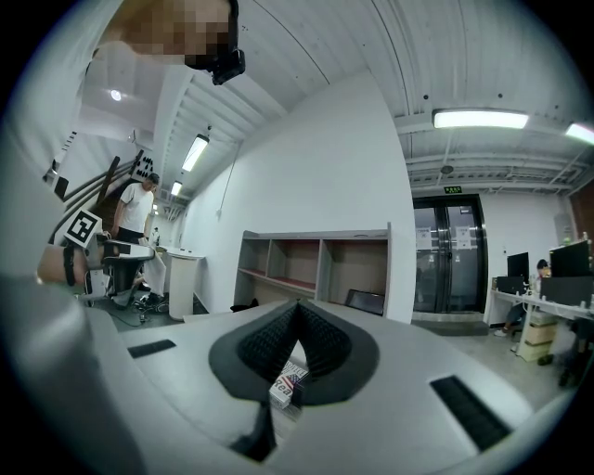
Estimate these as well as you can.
depth from camera for point [275, 296]
A. 1.696 m
B. 0.813 m
B
Tell me the distance from the viewpoint to point [321, 354].
A. 0.040 m
B. 0.076 m
C. 0.021 m
B
Work out whether point [213, 148] or point [286, 191] is the more distant one.
A. point [213, 148]
B. point [286, 191]
A
